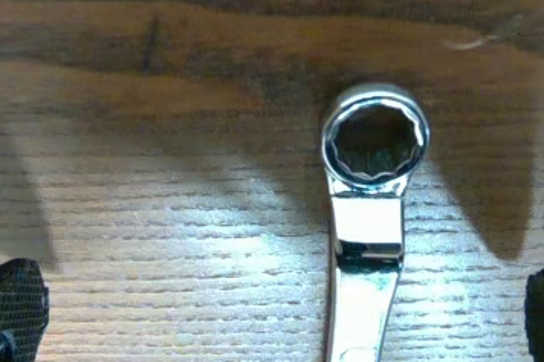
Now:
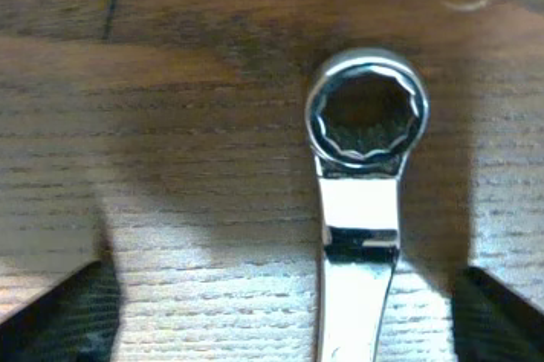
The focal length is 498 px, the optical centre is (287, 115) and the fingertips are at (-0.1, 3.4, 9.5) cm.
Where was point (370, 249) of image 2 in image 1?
[372, 261]
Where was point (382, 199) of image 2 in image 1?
[388, 216]
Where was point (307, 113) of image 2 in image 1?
[322, 139]
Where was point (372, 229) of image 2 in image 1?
[378, 243]
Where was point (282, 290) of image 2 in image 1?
[294, 298]
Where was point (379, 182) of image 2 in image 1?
[385, 201]
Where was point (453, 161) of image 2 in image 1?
[453, 182]
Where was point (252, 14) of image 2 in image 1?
[274, 50]
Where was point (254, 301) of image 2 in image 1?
[268, 308]
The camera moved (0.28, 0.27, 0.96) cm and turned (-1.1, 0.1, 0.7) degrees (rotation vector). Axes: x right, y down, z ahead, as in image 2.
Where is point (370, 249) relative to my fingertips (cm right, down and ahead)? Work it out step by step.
Match in image 1: (372, 261)
Lens distortion: small
With the camera's turn undone = (372, 261) rotated by (1.1, -0.1, -0.7) degrees = (372, 250)
Parallax in x = 372 - 370 = 2 px, too small to triangulate
Depth by eye ≈ 7.9 cm
Right of the camera = (x - centre x) × depth / focal length = (370 - 287) × 7.9 / 498 = 1.3 cm
Down from the camera = (y - centre y) × depth / focal length = (249 - 115) × 7.9 / 498 = 2.1 cm
From the fingertips = (right, down, depth) - fingertips = (1.3, 2.1, 7.9) - (-0.1, 3.4, 9.5) = (1.4, -1.3, -1.6) cm
Between the fingers? no
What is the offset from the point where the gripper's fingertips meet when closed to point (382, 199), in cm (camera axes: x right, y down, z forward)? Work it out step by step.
Match in image 1: (388, 216)
Lens distortion: small
With the camera's turn undone = (388, 216) rotated by (1.1, -0.1, -0.7) degrees = (388, 205)
Parallax in x = 388 - 382 = 6 px, too small to triangulate
Depth by eye ≈ 7.9 cm
Right of the camera = (x - centre x) × depth / focal length = (382 - 287) × 7.9 / 498 = 1.5 cm
Down from the camera = (y - centre y) × depth / focal length = (199 - 115) × 7.9 / 498 = 1.3 cm
From the fingertips = (right, down, depth) - fingertips = (1.5, 1.3, 7.9) - (-0.1, 3.4, 9.5) = (1.6, -2.1, -1.6) cm
Between the fingers? no
